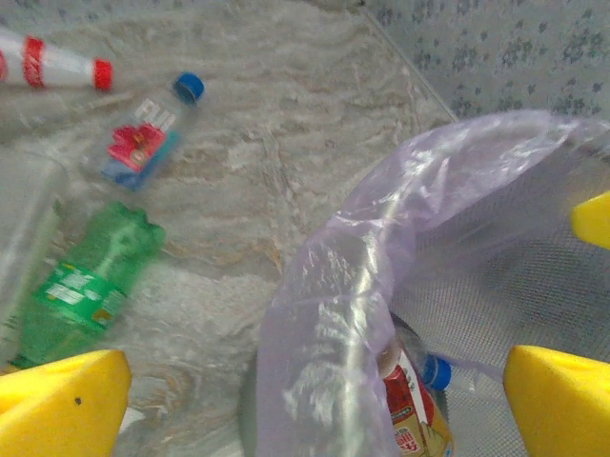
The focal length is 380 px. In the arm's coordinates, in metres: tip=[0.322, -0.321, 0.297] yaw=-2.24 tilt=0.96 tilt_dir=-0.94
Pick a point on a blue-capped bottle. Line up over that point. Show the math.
Blue-capped bottle: at (138, 142)
Where the gripper would land: (204, 403)
Offset right in the image ~ -0.093 m
Offset up in the image ~ 0.219 m
Image right, in the arm's axes = (cos(yaw), sin(yaw)) = (cos(-2.24), sin(-2.24)) = (-0.620, -0.784)
Image up, in the arm's axes = (-sin(yaw), cos(yaw)) = (0.784, -0.620)
Move = offset right * image right + offset up * image up = -0.093 * (-0.620, -0.784) + 0.219 * (0.784, -0.620) = (0.229, -0.063) m
Goal = tip + move = (0.322, -0.321) + (0.229, -0.063) = (0.551, -0.384) m
Length of the move = sqrt(0.229**2 + (-0.063)**2) = 0.238 m
Lined up before moving (within 0.02 m)? 0.238 >= 0.02, so no
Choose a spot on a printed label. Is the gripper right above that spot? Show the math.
Printed label: at (72, 289)
Where the gripper would land: (204, 403)
Offset right in the image ~ -0.110 m
Offset up in the image ~ 0.073 m
Image right, in the arm's axes = (cos(yaw), sin(yaw)) = (cos(-2.24), sin(-2.24)) = (-0.620, -0.784)
Image up, in the arm's axes = (-sin(yaw), cos(yaw)) = (0.784, -0.620)
Move = offset right * image right + offset up * image up = -0.110 * (-0.620, -0.784) + 0.073 * (0.784, -0.620) = (0.125, 0.041) m
Goal = tip + move = (0.322, -0.321) + (0.125, 0.041) = (0.447, -0.280) m
Length of the move = sqrt(0.125**2 + 0.041**2) = 0.132 m
Lined up (within 0.02 m)? 0.132 >= 0.02, so no
